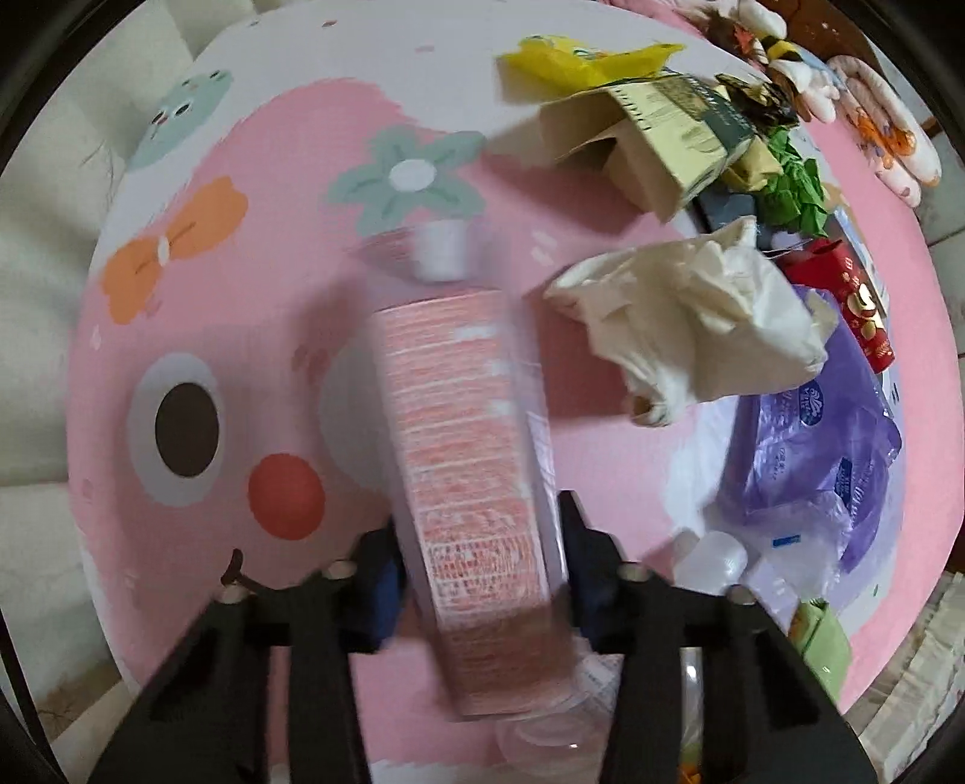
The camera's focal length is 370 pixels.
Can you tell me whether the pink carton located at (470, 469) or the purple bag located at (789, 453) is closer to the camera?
The pink carton.
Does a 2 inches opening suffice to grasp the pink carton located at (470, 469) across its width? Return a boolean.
True
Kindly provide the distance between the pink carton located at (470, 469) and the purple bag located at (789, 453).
15.5 centimetres.
